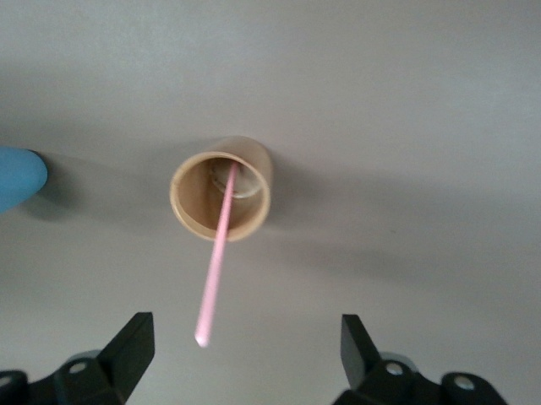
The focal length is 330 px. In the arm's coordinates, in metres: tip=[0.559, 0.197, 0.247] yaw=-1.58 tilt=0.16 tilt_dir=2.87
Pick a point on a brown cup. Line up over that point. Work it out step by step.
Brown cup: at (196, 191)
Where the gripper would land: (269, 198)
Error right in the picture ≈ -0.070 m
Error up in the picture ≈ 0.026 m
Picture right, in the arm's axes = (cos(yaw), sin(yaw)) = (cos(-1.58), sin(-1.58)) = (-0.009, -1.000)
Picture up, in the arm's axes = (-sin(yaw), cos(yaw)) = (1.000, -0.009)
Move = error right · picture right + error up · picture up = -0.070 · (-0.009, -1.000) + 0.026 · (1.000, -0.009) = (0.027, 0.070) m
Target = tip + move = (0.559, 0.197) + (0.027, 0.070) = (0.586, 0.267) m
Length of the move = √(0.027² + 0.070²) = 0.075 m
Already lined up (within 0.02 m)? 0.075 ≥ 0.02, so no
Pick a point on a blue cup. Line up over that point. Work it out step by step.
Blue cup: at (23, 170)
Where the gripper would land: (269, 198)
Error right in the picture ≈ -0.271 m
Error up in the picture ≈ 0.045 m
Picture right, in the arm's axes = (cos(yaw), sin(yaw)) = (cos(-1.58), sin(-1.58)) = (-0.009, -1.000)
Picture up, in the arm's axes = (-sin(yaw), cos(yaw)) = (1.000, -0.009)
Move = error right · picture right + error up · picture up = -0.271 · (-0.009, -1.000) + 0.045 · (1.000, -0.009) = (0.047, 0.271) m
Target = tip + move = (0.559, 0.197) + (0.047, 0.271) = (0.606, 0.468) m
Length of the move = √(0.047² + 0.271²) = 0.275 m
Already lined up (within 0.02 m)? 0.275 ≥ 0.02, so no
